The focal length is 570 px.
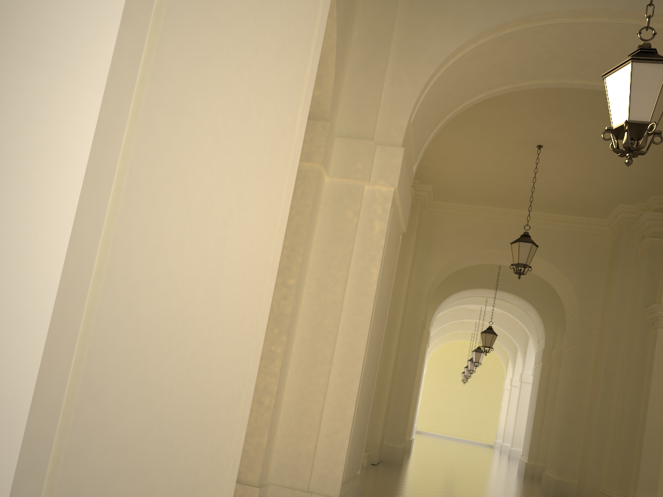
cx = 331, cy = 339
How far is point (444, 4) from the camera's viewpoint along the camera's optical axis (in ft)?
19.5

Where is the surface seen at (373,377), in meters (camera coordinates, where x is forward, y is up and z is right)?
(6.58, -0.45, 0.48)

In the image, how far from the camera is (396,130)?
5.86 m

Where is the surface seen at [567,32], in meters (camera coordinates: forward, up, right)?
(6.01, 3.26, 2.50)

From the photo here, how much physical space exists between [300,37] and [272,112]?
430mm

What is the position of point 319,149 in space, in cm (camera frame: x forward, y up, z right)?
(551, 185, -12)

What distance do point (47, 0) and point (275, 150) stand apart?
1110mm

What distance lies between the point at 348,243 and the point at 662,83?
2.91 m

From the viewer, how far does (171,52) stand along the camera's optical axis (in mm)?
1487

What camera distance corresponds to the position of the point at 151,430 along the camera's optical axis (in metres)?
1.70

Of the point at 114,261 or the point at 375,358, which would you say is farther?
the point at 375,358

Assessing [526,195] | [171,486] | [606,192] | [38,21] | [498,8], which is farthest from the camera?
[526,195]

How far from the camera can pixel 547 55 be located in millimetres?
6415

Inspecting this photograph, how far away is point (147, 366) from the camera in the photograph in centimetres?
163

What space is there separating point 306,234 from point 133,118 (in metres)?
4.11

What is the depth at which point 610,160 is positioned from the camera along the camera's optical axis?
34.6 ft

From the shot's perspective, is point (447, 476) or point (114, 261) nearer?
point (114, 261)

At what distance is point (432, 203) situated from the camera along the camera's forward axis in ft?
46.6

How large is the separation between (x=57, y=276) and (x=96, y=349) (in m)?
0.23

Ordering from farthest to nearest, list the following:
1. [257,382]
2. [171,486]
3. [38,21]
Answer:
[257,382], [171,486], [38,21]

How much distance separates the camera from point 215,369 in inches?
82.8

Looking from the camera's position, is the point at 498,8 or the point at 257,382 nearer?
the point at 257,382

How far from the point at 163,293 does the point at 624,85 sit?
12.0 ft
